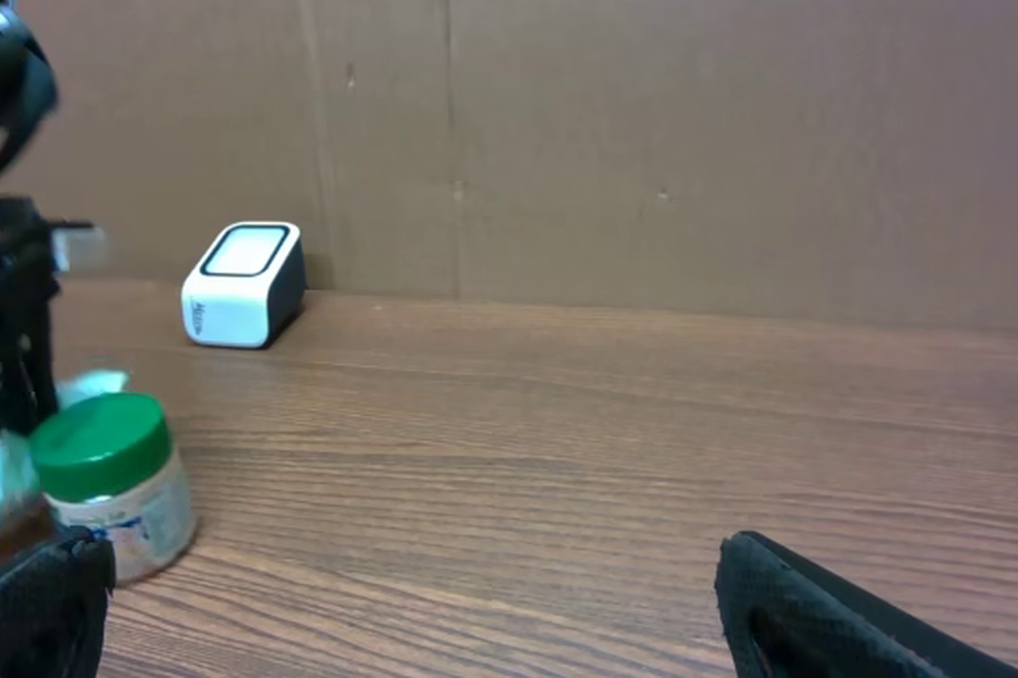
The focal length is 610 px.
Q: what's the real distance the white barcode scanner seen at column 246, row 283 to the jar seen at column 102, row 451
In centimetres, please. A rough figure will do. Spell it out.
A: Twenty-eight centimetres
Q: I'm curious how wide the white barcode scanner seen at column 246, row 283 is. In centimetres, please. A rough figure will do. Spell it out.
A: Eleven centimetres
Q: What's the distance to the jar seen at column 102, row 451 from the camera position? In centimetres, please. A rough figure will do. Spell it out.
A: Thirty centimetres
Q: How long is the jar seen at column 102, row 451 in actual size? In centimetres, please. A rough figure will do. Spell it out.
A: Ten centimetres
